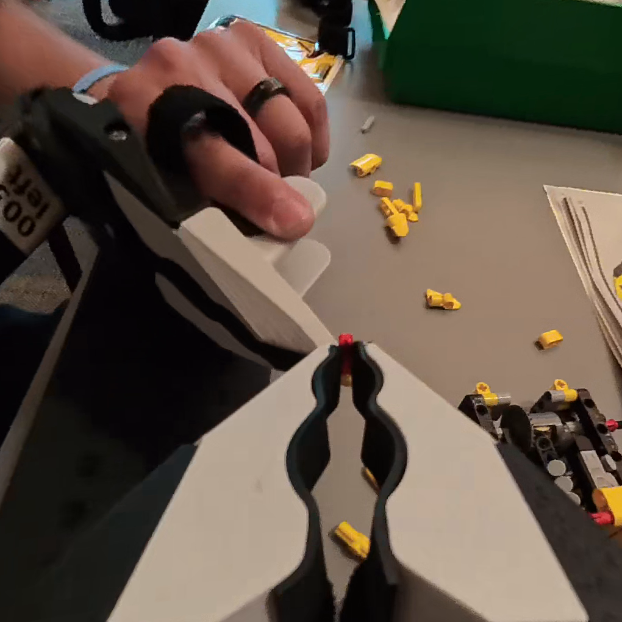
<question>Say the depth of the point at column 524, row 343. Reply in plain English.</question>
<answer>The point at column 524, row 343 lies at roughly 30.9 cm from the camera.</answer>
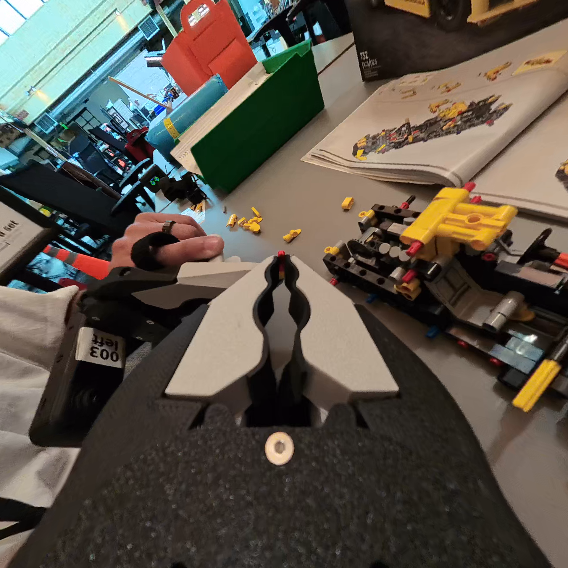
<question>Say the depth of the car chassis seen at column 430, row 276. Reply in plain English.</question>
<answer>The car chassis seen at column 430, row 276 lies at roughly 13.1 cm from the camera.</answer>
